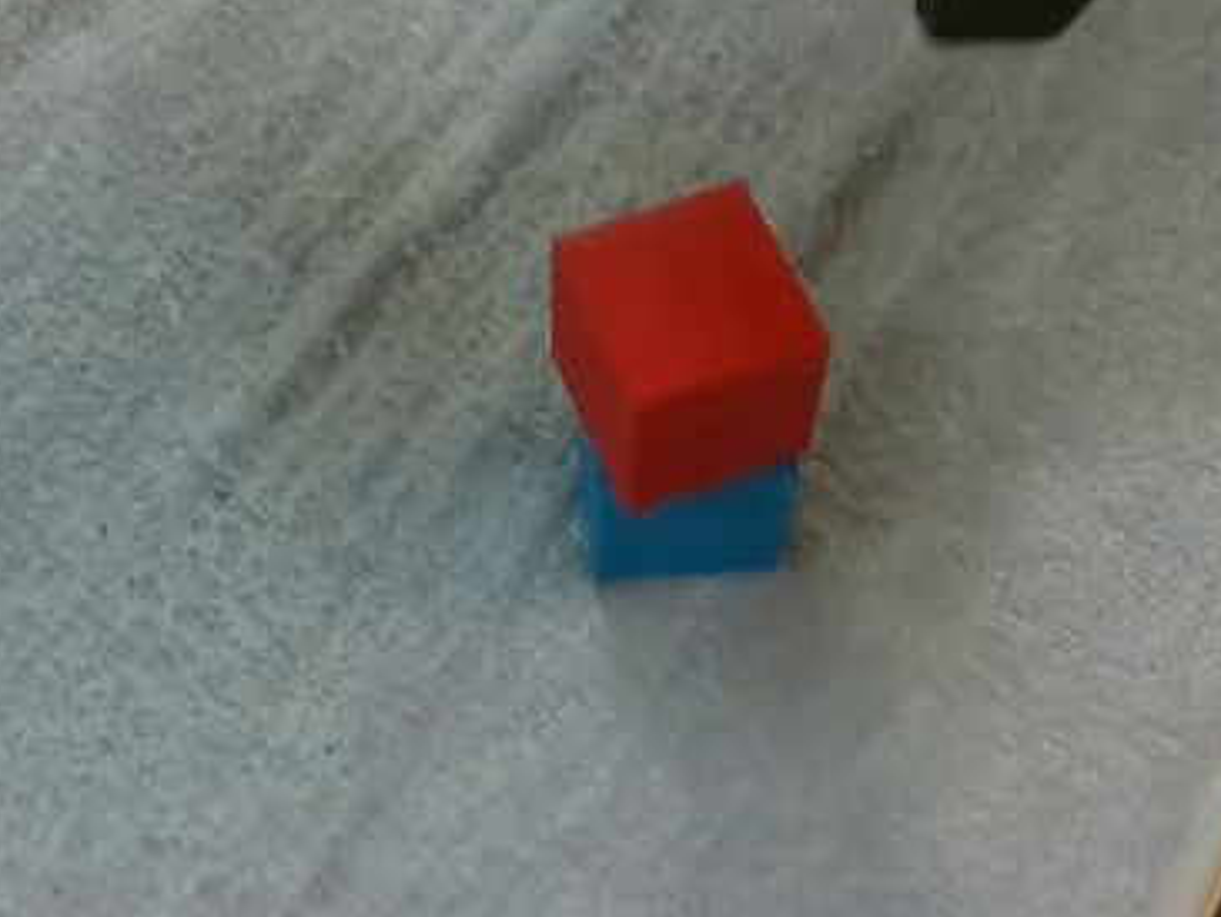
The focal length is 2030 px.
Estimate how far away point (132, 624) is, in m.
0.457
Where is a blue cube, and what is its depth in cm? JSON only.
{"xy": [690, 527], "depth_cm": 44.1}
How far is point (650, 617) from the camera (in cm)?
45.8
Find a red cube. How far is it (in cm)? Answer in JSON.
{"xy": [690, 343], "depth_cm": 38.6}
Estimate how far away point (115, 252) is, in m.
0.523
